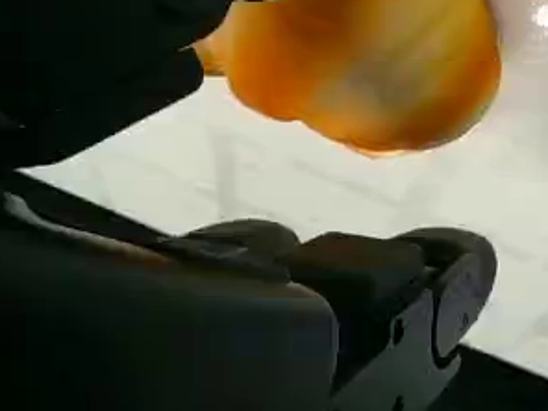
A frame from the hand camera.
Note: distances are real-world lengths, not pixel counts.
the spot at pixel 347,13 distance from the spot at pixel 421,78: 1.0 inches
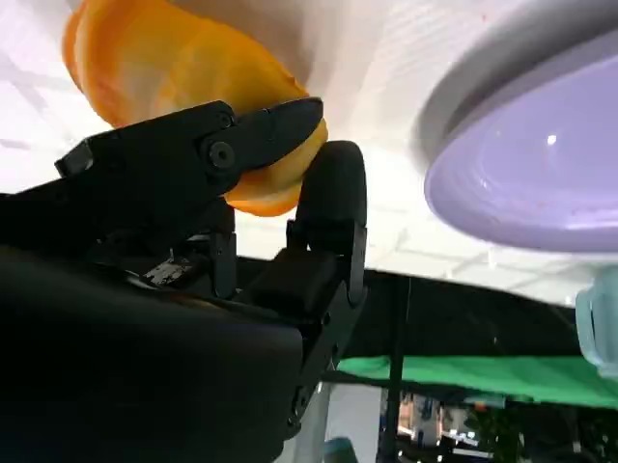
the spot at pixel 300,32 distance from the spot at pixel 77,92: 5.4 inches
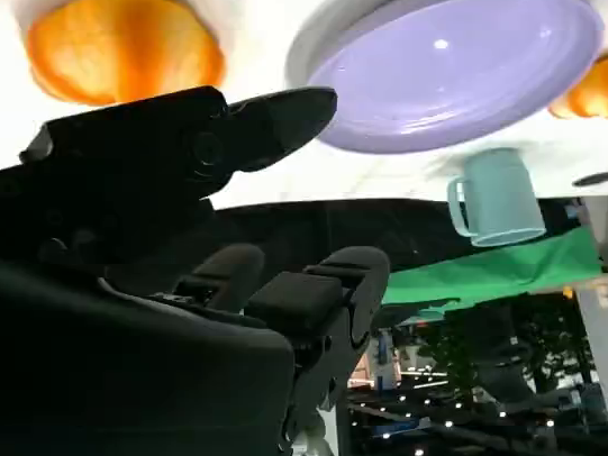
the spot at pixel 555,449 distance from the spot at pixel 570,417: 12.8 inches
